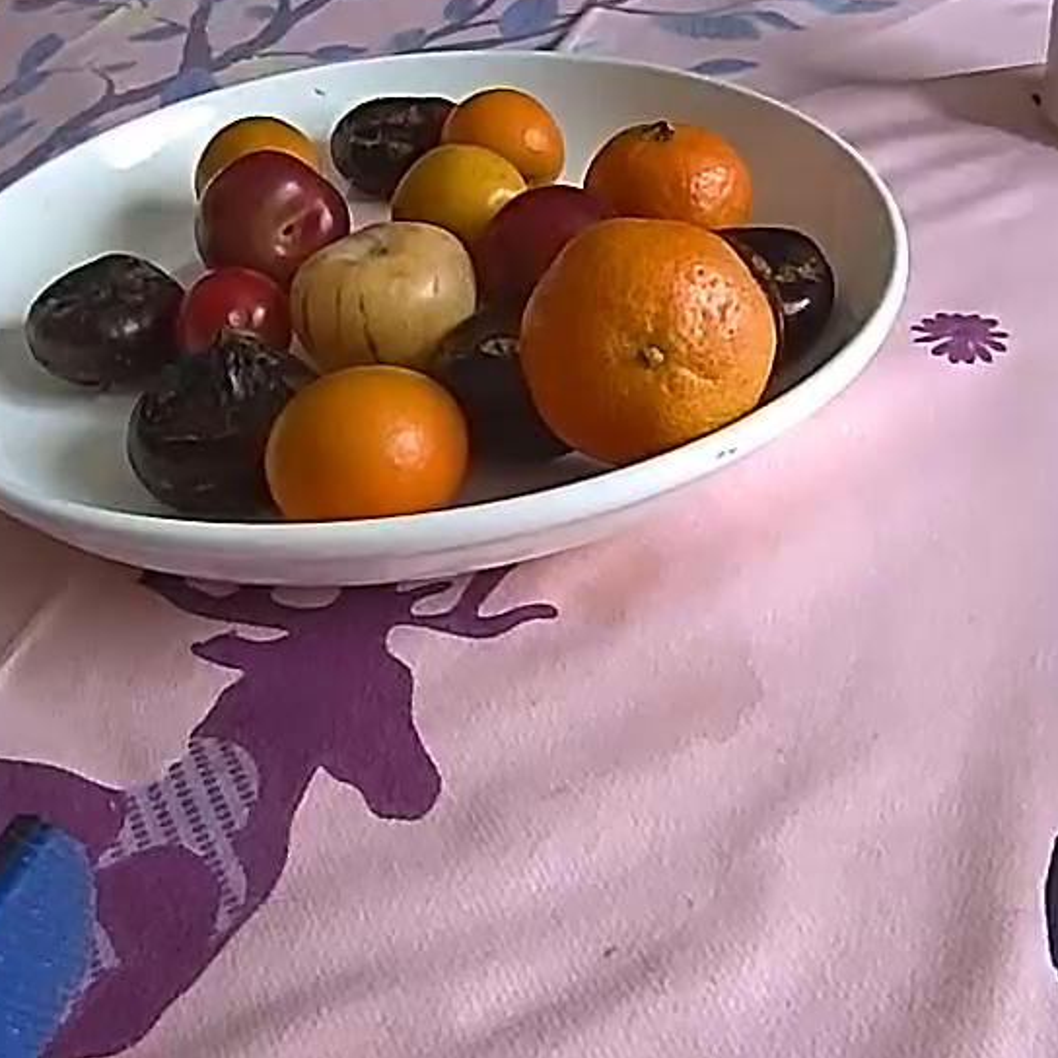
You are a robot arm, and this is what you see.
**Question:** To spot the small orange seen at [366, 448] near the beginning of an edge-to-edge sweep of the photo, should the sweep begin at the left or right edge?
**Answer:** Left

**Question:** If the arm must grab whichever item is horizontally nearer the right edge of the image, which does it take, the small orange seen at [366, 448] or the large orange seen at [646, 325]?
**Answer:** The large orange

